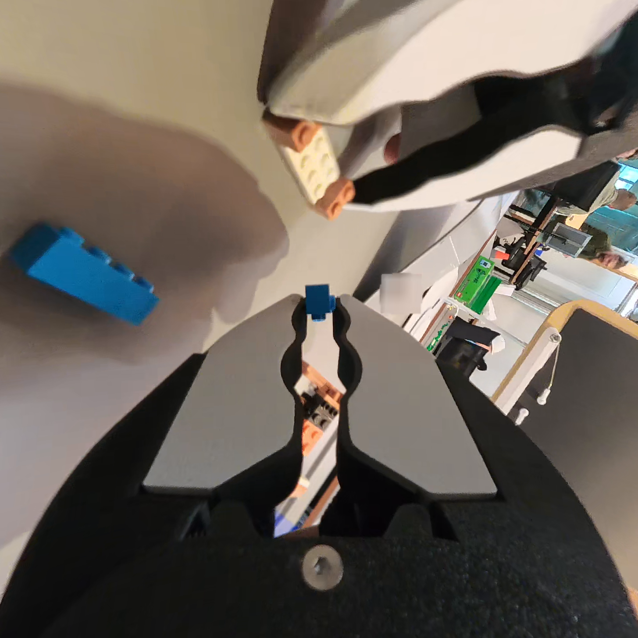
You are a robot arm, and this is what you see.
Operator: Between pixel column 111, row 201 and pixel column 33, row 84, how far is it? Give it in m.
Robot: Around 0.026 m
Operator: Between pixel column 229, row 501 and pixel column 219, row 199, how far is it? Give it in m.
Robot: Around 0.088 m
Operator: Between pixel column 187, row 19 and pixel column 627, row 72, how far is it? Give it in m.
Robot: Around 0.122 m
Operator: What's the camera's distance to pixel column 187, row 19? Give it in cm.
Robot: Around 7.9 cm
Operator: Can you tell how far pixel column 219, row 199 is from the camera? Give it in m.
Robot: Around 0.112 m
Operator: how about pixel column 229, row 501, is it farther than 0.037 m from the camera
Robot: Yes
